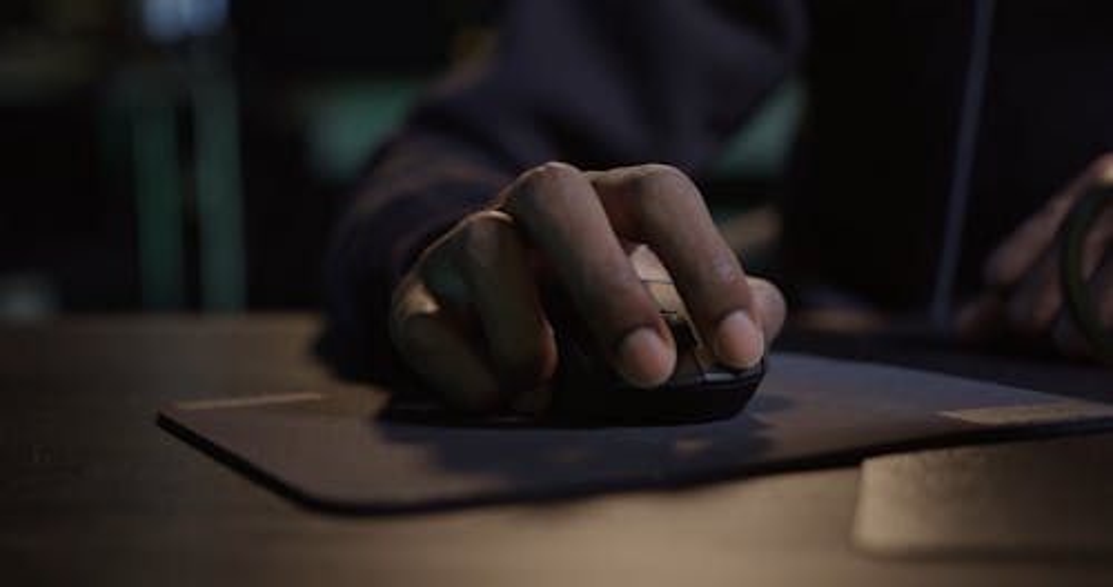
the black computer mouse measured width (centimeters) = 6.0
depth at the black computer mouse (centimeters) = 70.0
